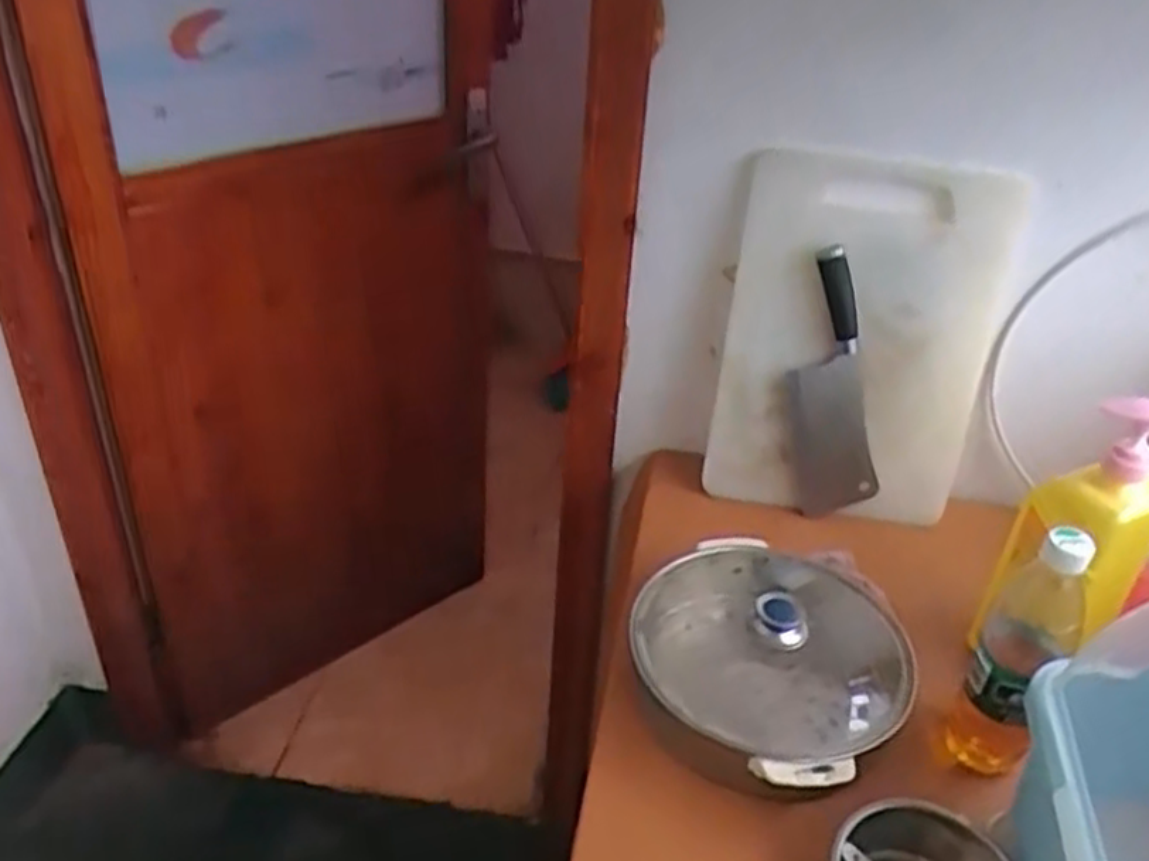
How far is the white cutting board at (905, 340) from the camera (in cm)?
100.8
